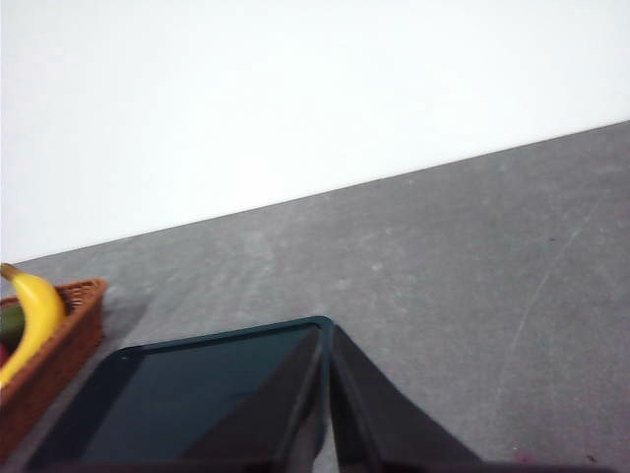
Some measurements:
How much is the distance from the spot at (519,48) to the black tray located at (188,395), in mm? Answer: 614 millimeters.
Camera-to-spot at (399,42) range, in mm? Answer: 640 millimeters.
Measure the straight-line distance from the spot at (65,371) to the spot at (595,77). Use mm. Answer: 779 millimeters.
